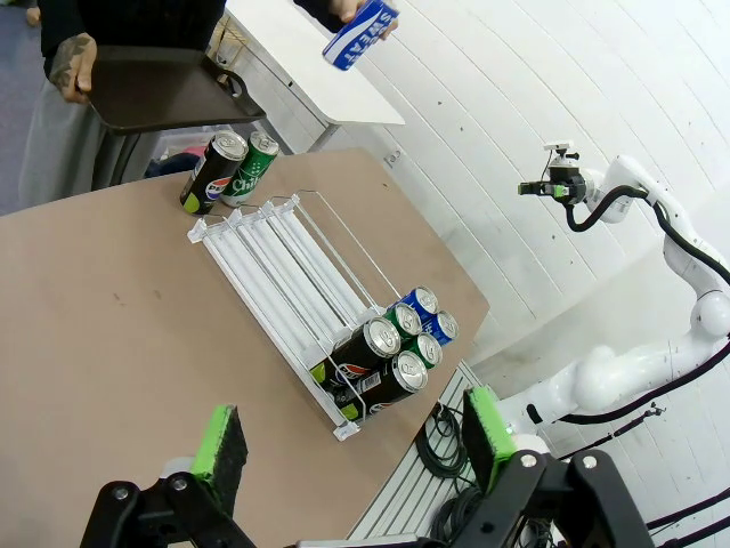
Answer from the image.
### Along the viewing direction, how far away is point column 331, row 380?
Estimated at 0.556 m.

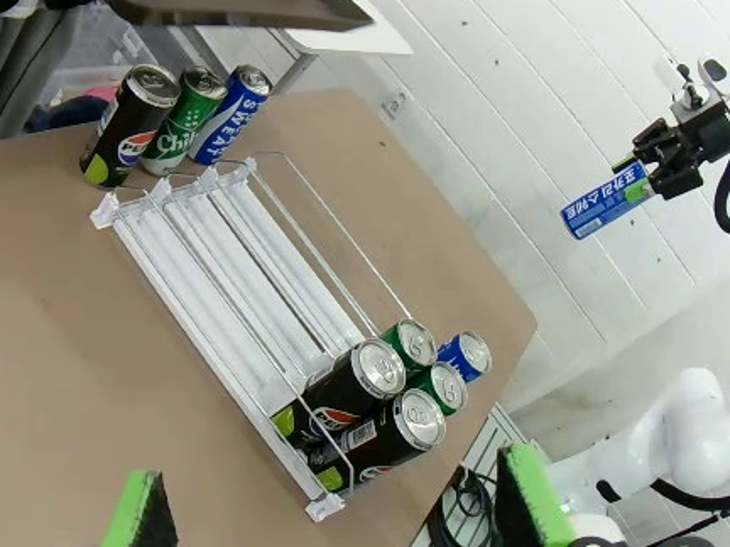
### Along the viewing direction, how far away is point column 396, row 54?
Estimated at 1.494 m.

